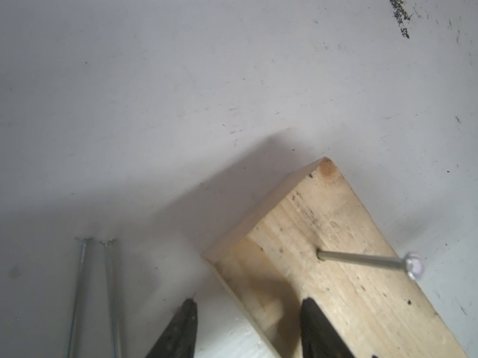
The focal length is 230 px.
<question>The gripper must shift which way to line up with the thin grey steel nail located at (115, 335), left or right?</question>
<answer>Left</answer>
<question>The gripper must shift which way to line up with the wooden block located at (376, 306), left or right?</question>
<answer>Right</answer>
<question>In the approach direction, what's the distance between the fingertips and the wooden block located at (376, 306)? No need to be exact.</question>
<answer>About 1 centimeter</answer>
